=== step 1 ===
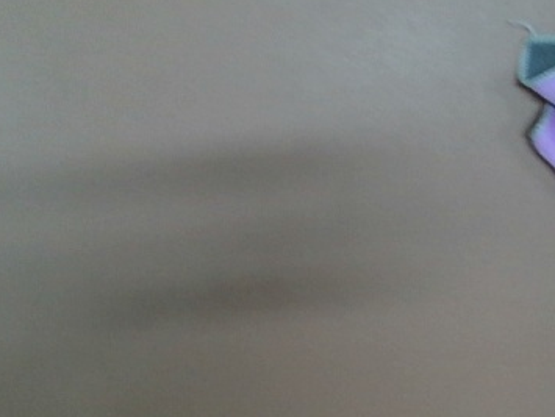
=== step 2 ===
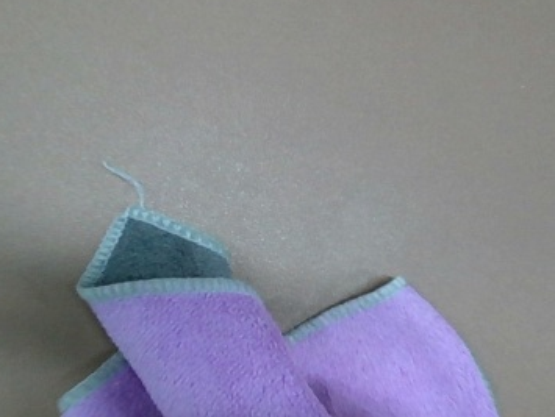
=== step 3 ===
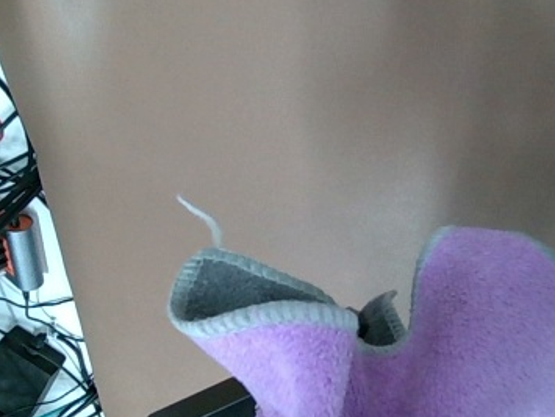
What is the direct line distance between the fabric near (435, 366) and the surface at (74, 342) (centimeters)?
73.1
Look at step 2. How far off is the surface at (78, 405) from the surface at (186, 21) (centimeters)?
15.0
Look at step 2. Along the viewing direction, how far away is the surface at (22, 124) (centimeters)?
23.6
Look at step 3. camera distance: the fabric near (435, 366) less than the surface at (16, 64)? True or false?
True
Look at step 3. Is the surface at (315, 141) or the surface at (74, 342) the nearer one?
surface at (315, 141)
